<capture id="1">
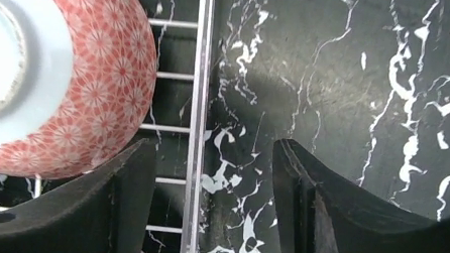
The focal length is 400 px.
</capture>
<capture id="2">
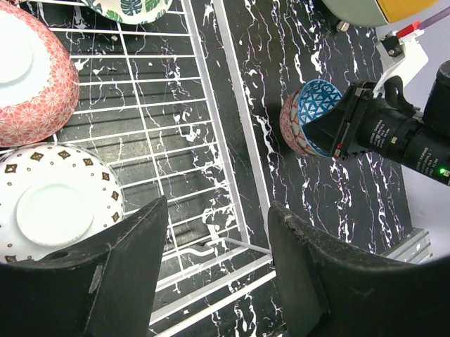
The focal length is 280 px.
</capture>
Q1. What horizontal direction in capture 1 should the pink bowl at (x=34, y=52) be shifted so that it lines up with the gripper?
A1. Right.

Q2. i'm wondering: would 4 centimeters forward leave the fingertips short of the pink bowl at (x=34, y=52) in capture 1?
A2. Nope.

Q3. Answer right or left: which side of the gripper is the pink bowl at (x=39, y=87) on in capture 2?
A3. Left.

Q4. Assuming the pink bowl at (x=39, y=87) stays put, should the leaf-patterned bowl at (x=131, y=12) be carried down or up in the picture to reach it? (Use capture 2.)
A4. Down.

